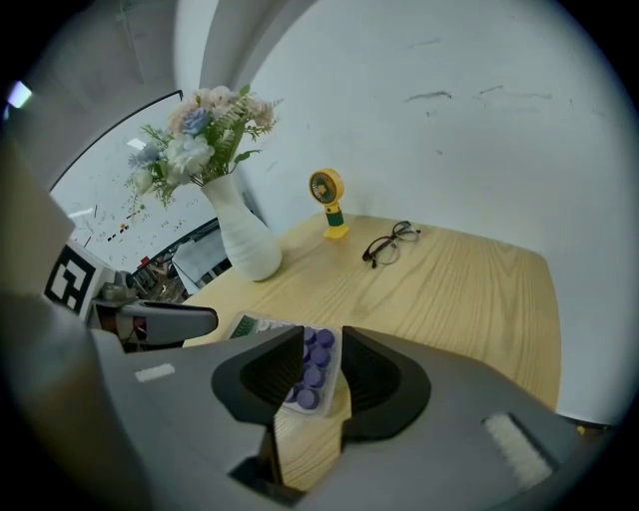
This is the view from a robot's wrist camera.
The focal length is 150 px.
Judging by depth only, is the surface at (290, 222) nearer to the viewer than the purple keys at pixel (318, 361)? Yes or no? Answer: no
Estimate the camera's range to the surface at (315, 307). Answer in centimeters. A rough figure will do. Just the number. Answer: 20
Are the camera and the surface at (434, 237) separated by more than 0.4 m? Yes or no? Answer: no
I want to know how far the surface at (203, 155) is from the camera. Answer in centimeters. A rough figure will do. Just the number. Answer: 13
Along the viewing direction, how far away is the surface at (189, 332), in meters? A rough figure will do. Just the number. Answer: 0.10
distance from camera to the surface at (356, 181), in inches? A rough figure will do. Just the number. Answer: 14
